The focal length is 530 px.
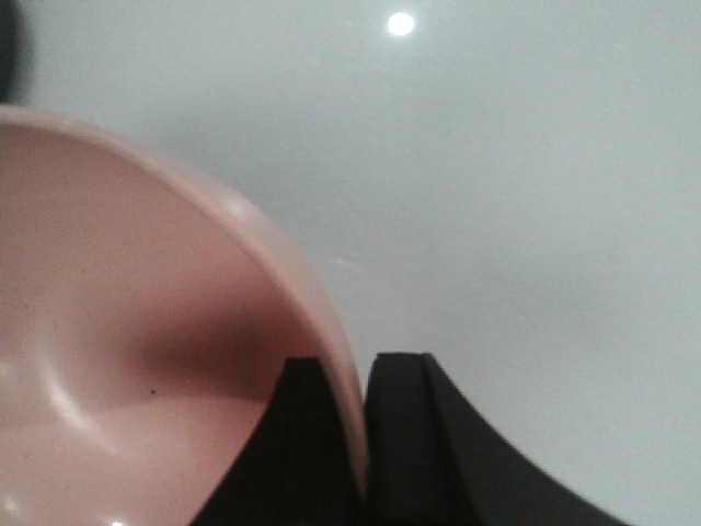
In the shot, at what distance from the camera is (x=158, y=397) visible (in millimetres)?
151

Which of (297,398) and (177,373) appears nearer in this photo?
(297,398)

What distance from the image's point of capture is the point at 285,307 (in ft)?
0.461

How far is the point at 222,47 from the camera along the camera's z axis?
25.3cm

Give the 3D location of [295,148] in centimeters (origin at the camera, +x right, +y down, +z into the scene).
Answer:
(-2.6, -4.5, 23.6)

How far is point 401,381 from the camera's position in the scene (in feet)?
0.338

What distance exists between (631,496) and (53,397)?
0.200m

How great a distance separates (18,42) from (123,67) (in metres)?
0.059

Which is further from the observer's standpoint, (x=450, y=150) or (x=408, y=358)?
(x=450, y=150)

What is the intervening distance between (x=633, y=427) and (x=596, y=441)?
0.015 m

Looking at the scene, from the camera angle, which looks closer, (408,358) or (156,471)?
(408,358)

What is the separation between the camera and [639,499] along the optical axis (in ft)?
0.660

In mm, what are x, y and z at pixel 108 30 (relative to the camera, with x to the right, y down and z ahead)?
(-120, -109, 265)

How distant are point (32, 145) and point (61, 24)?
0.610ft

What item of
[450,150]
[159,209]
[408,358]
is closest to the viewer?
[408,358]

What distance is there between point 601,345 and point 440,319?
0.204 ft

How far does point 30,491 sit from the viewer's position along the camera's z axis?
14.0 cm

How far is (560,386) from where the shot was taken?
21.0cm

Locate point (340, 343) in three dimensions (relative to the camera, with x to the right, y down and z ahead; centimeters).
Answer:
(-0.4, 2.7, 15.6)

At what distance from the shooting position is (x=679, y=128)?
8.42 inches

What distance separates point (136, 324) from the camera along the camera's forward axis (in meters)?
0.147

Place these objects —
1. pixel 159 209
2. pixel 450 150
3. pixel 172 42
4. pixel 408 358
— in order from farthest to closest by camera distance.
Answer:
pixel 172 42, pixel 450 150, pixel 159 209, pixel 408 358
